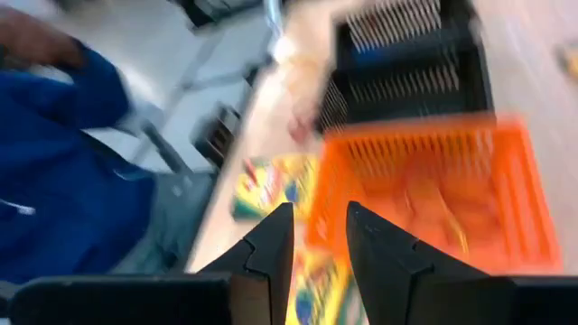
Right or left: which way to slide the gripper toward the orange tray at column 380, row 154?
right
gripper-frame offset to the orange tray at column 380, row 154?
7.3 cm to the right, 3.2 cm down, 16.2 cm forward
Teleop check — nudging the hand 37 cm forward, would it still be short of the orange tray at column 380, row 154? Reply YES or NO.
NO
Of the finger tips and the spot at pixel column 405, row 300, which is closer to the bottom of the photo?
the spot at pixel column 405, row 300
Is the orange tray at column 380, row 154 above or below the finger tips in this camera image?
above
